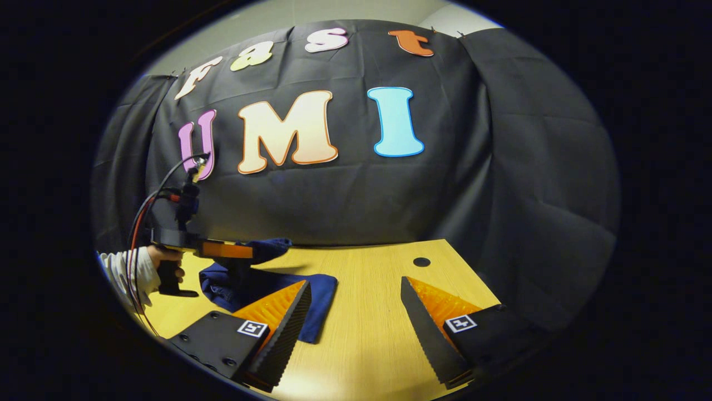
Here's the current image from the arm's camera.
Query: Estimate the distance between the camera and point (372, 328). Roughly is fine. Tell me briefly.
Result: The distance between the lens and point (372, 328) is 29 centimeters.
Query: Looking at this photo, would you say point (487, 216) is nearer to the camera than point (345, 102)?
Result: no
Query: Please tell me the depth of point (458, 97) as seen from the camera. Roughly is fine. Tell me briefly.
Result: The scene depth at point (458, 97) is 49 centimeters.
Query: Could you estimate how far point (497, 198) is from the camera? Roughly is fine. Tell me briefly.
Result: The distance from the camera to point (497, 198) is 58 centimeters.
